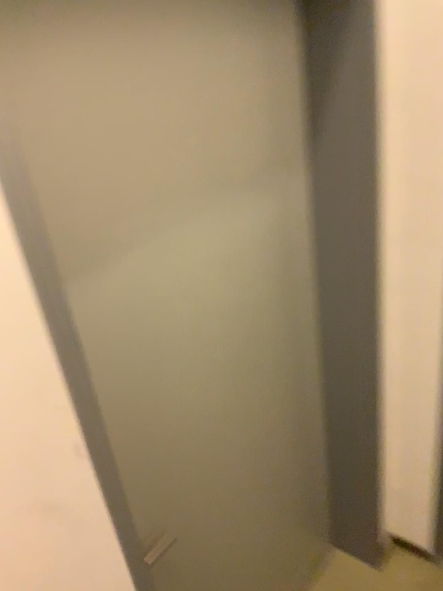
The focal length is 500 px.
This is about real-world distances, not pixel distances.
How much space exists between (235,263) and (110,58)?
492 mm

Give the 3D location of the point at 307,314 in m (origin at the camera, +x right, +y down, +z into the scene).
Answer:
(0.27, 0.08, 1.53)

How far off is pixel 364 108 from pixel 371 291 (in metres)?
0.55

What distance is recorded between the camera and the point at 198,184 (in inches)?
40.9

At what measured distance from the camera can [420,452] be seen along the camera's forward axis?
1.70 meters

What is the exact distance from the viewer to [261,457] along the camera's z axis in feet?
4.46

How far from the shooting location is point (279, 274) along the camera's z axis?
4.07 ft

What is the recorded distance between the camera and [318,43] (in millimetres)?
1205

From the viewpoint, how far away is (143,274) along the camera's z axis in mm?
981

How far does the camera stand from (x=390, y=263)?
1479mm

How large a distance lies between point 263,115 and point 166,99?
0.87ft

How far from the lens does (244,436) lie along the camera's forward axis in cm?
128

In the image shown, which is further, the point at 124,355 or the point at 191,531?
the point at 191,531

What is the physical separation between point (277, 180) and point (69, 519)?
2.75 feet

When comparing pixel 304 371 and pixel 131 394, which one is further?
pixel 304 371

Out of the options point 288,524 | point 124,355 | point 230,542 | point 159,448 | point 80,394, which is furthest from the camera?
point 288,524

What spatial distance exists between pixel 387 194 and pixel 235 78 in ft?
1.81

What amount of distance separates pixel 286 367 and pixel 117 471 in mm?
527

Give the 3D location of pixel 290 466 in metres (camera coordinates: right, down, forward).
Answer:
(0.22, 0.55, 1.55)

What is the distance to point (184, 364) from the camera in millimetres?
1088

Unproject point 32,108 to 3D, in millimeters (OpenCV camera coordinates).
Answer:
(-289, -277, 761)

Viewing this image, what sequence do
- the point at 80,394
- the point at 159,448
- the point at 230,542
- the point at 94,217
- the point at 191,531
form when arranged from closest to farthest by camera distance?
the point at 80,394, the point at 94,217, the point at 159,448, the point at 191,531, the point at 230,542

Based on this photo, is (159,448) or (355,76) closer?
(159,448)
